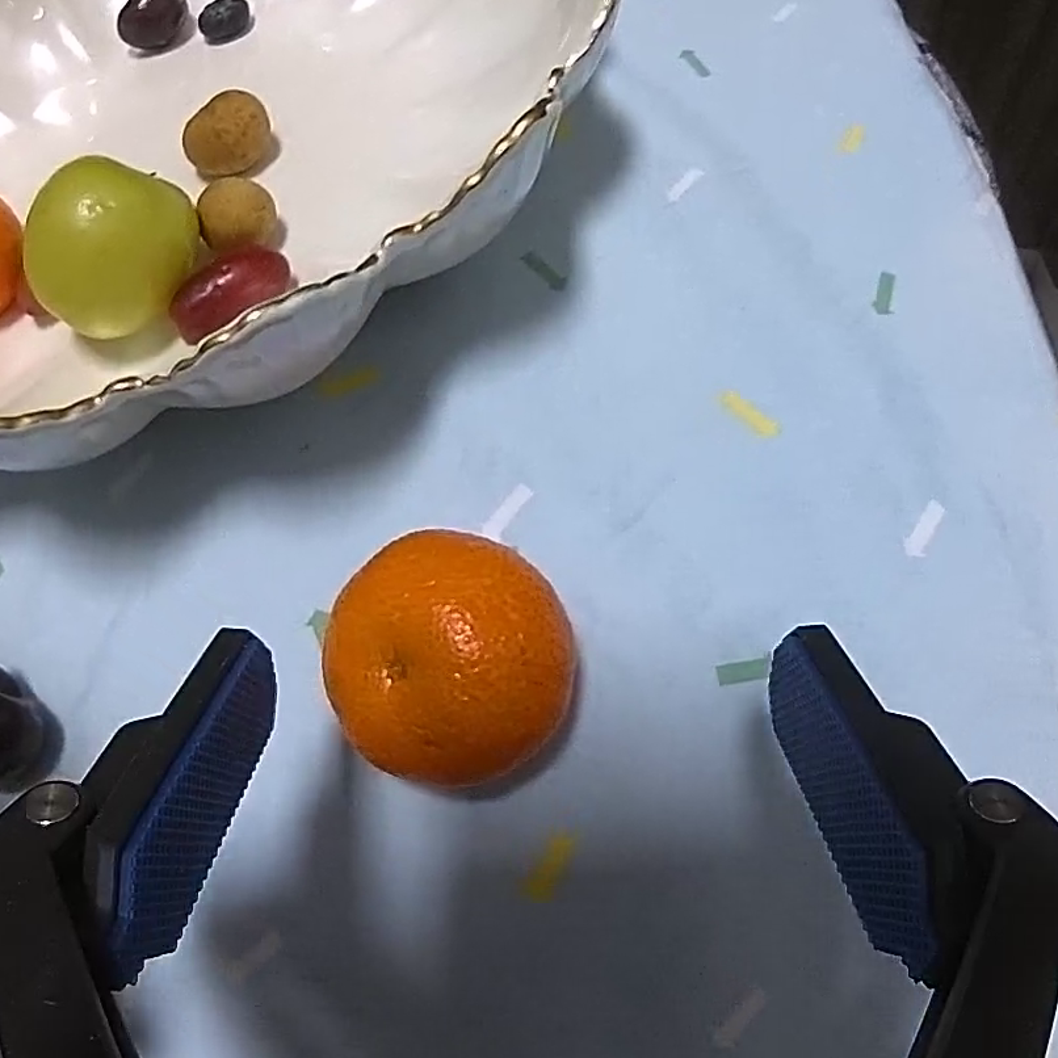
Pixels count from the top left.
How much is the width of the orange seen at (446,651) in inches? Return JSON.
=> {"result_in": 2}
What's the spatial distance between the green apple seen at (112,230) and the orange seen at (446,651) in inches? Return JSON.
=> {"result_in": 5}
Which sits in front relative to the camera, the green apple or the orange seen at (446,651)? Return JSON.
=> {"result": "orange"}
